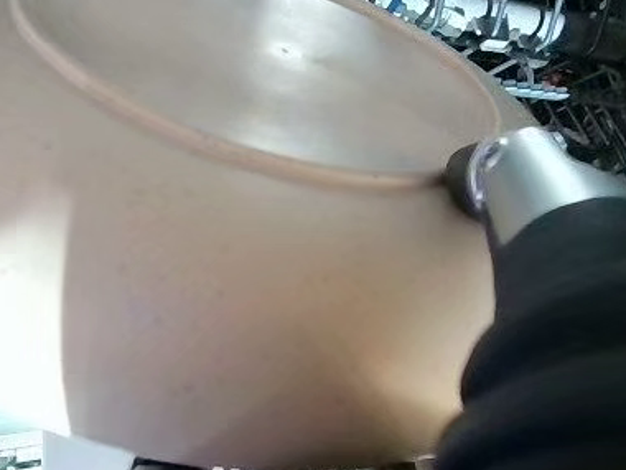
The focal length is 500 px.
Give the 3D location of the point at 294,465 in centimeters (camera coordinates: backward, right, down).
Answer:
(-7.6, -0.3, 3.5)

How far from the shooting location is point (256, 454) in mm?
75

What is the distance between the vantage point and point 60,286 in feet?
0.241

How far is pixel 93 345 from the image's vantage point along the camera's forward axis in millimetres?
73

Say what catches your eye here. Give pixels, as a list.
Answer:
- beige plate (168,195)

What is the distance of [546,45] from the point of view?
304 millimetres

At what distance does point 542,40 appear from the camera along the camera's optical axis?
0.302 m

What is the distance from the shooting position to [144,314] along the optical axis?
0.073 metres

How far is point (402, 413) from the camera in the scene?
8.0 centimetres

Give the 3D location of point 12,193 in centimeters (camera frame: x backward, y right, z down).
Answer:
(-7.4, -4.4, -0.6)

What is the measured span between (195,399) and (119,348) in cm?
1.3

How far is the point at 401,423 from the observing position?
80 mm

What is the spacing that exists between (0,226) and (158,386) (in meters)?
0.033
